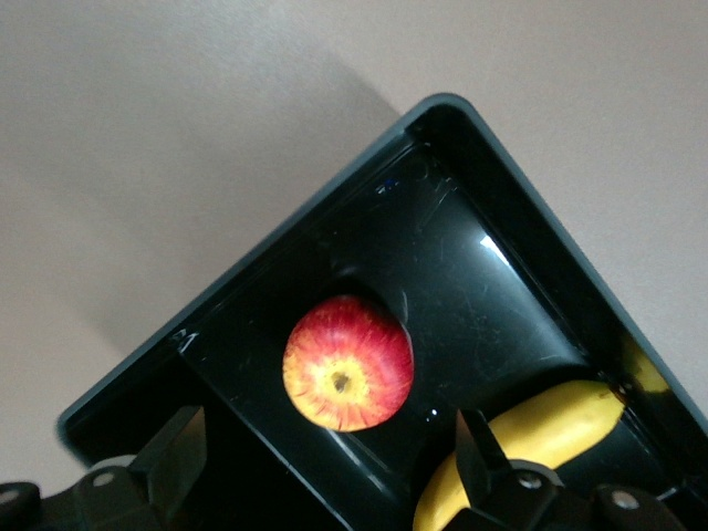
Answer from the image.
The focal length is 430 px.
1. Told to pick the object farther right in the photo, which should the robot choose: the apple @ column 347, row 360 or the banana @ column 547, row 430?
The banana
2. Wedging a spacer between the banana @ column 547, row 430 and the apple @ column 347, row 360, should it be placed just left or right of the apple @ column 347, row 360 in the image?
Right
